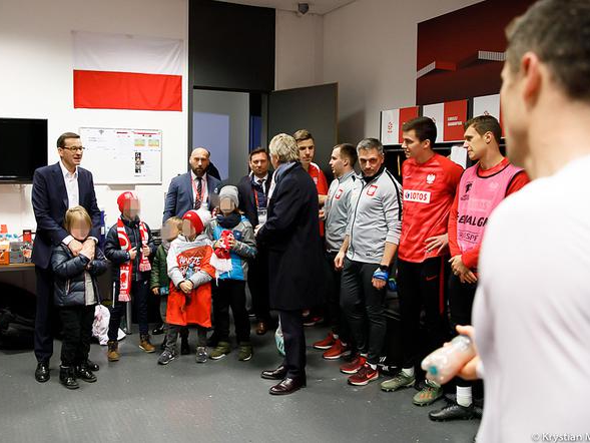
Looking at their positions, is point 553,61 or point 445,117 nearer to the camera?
point 553,61

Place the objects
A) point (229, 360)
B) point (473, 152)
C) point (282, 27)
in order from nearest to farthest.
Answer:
point (473, 152)
point (229, 360)
point (282, 27)

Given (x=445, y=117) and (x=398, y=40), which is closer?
(x=445, y=117)

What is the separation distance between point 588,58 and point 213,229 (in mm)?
3750

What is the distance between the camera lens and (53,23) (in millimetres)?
5382

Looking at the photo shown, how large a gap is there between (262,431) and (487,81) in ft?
9.75

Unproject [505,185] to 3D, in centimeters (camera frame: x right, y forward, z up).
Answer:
(106, 287, 18)

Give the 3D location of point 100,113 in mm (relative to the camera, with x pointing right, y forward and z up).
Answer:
(-1887, 5607, 1046)

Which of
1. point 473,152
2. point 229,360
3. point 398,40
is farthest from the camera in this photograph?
point 398,40

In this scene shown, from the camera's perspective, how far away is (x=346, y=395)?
3.53m

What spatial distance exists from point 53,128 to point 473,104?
3767mm

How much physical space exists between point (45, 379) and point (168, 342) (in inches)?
33.1

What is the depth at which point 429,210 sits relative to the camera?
340cm

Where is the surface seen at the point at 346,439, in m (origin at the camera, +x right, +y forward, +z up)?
(0.26, 2.91, -1.11)

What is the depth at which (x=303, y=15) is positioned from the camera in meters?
6.58

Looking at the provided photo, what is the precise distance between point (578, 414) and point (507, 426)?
0.08 meters

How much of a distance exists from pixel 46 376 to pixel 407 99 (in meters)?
3.69

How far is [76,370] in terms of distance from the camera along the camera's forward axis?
3.81 metres

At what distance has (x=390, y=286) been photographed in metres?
3.92

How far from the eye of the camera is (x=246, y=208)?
462 cm

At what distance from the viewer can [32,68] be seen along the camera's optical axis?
531cm

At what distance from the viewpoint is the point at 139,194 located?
18.9 feet

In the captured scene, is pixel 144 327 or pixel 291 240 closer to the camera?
pixel 291 240
